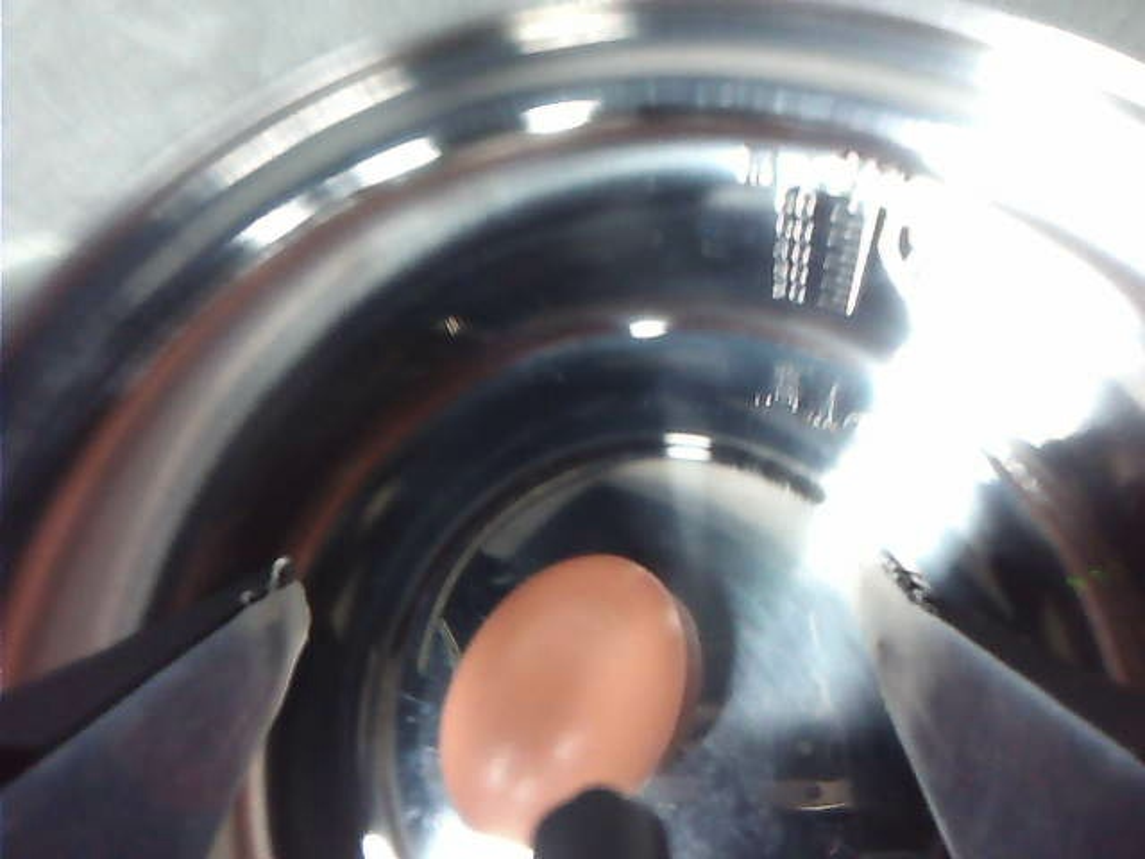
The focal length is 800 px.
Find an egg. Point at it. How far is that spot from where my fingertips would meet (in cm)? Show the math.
Where the fingertips would meet: pixel (586, 582), depth ≈ 13.4 cm
Egg: pixel (566, 700), depth ≈ 14.1 cm
Ahead = object depth - fingertip depth = 14.1 - 13.4 = 0.7 cm
Right of the fingertips ≈ -0.3 cm
Down from the fingertips ≈ 2.2 cm
Straight-line distance = √(ahead² + right² + down²) = √(0.7² + (-0.3)² + 2.2²) = 2.3 cm
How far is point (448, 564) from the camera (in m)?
0.203
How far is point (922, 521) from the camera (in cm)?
17.4
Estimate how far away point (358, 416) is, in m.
0.180
